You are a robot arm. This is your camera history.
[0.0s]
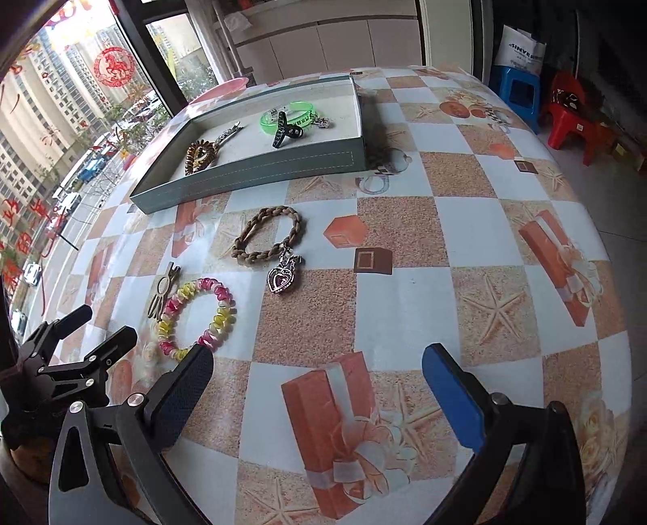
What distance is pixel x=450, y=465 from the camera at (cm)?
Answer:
9.2 centimeters
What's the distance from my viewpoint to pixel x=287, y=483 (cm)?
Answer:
10.6 centimeters
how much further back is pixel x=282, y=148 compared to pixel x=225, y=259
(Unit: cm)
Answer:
5.6 centimeters
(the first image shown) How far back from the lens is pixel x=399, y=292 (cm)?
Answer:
15.0 centimeters
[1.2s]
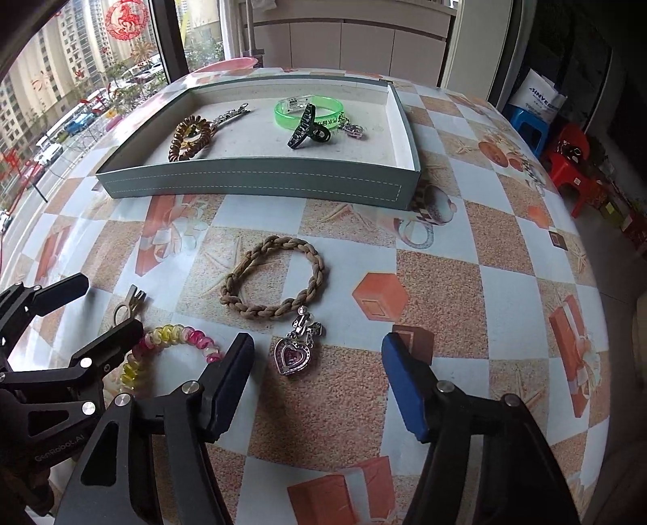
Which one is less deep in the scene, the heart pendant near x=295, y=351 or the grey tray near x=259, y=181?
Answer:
the heart pendant
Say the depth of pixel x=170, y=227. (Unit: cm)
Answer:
16.3 centimeters
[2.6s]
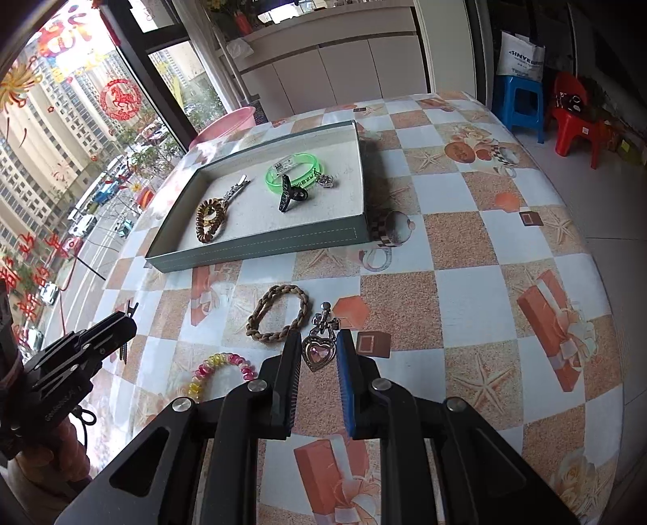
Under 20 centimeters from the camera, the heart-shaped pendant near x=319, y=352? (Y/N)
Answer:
Y
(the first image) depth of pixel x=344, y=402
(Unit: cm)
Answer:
12.5 centimeters
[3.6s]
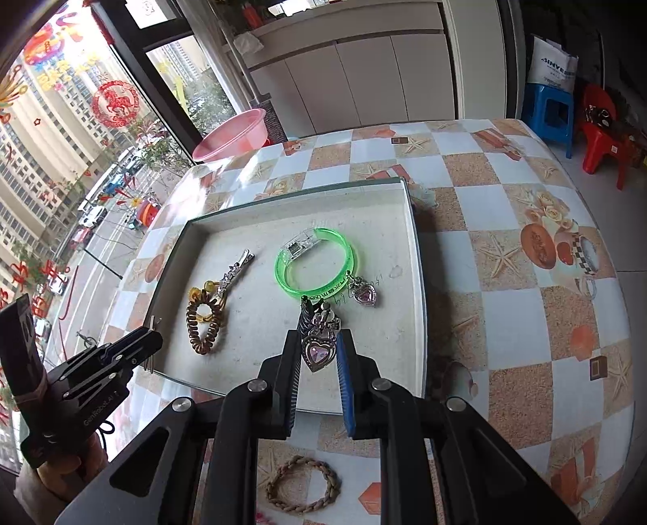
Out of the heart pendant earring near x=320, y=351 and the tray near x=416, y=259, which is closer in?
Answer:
the heart pendant earring
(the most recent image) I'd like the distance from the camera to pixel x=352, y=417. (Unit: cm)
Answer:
6.5 centimeters
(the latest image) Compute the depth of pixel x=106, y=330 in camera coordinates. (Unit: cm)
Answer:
30.3 centimeters
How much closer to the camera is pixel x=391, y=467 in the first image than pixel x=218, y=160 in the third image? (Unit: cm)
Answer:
27.9 centimeters
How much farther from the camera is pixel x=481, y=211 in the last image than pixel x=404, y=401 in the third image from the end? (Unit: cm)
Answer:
12.7 centimeters
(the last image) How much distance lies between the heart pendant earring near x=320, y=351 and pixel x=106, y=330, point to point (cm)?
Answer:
40.4 centimeters
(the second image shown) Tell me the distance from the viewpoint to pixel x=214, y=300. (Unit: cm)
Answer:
13.6 centimeters
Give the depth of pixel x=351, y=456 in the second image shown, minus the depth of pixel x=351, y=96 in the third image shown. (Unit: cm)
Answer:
-112.8 centimeters
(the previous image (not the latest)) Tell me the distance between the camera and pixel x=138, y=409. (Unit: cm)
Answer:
20.1 centimeters
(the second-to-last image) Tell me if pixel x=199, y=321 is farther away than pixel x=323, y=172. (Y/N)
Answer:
N
